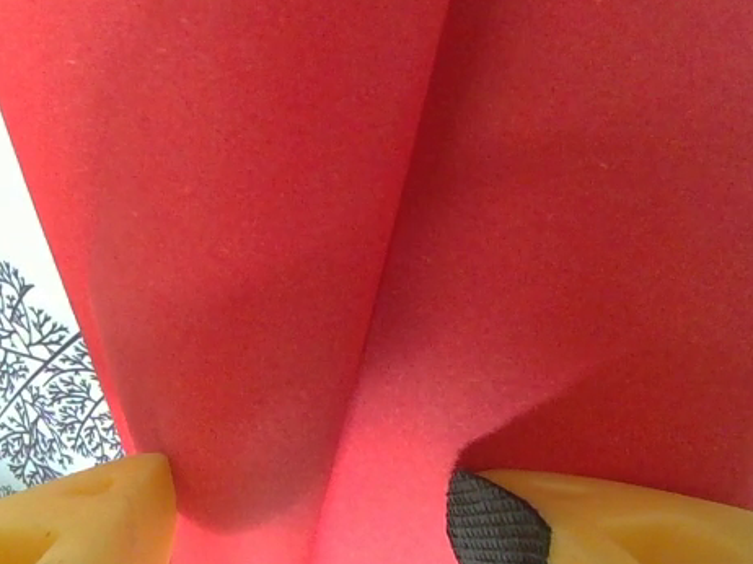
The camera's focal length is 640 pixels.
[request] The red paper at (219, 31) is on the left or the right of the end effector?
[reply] Hmm, left.
